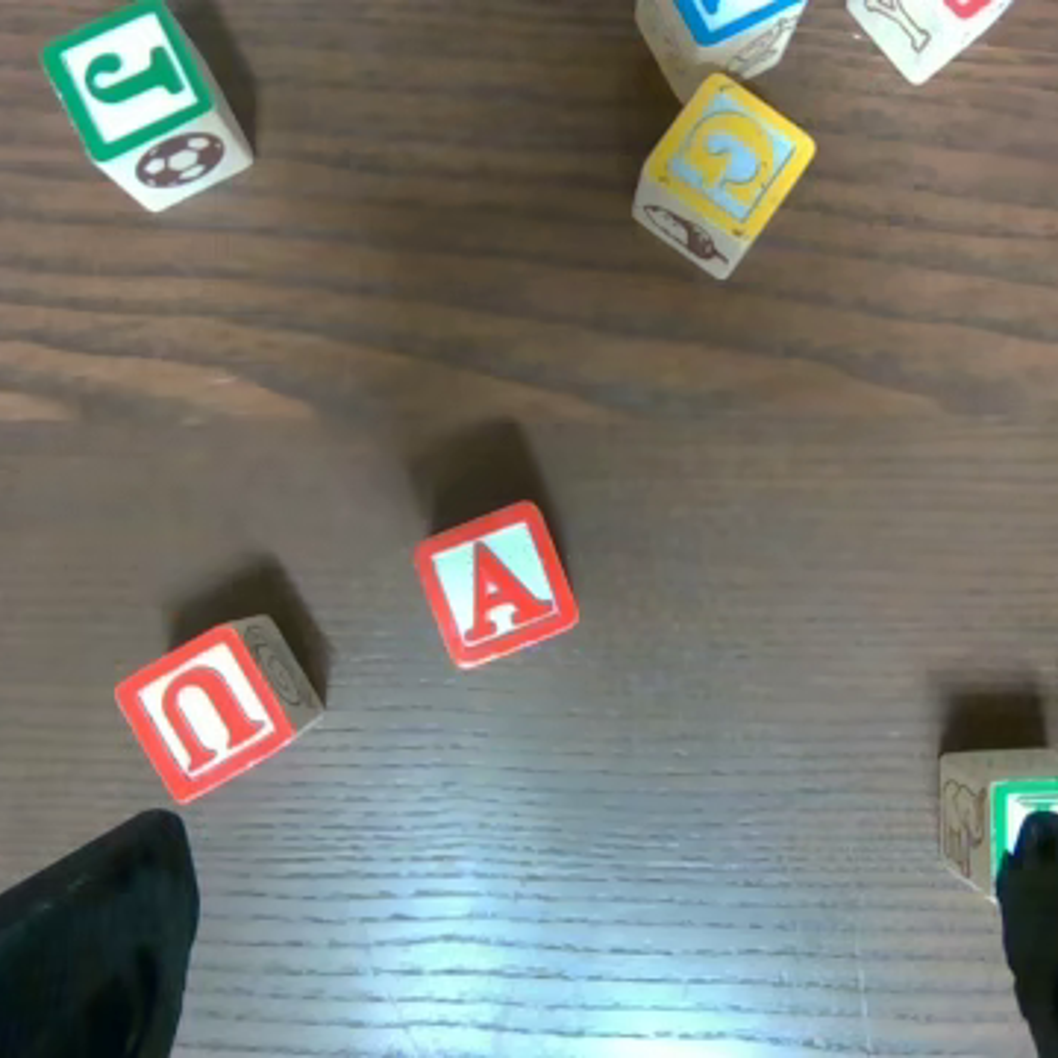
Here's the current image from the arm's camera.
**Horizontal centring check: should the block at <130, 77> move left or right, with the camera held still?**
Right.

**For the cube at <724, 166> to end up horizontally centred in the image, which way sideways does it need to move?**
Left.

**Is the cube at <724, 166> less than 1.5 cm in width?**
No.

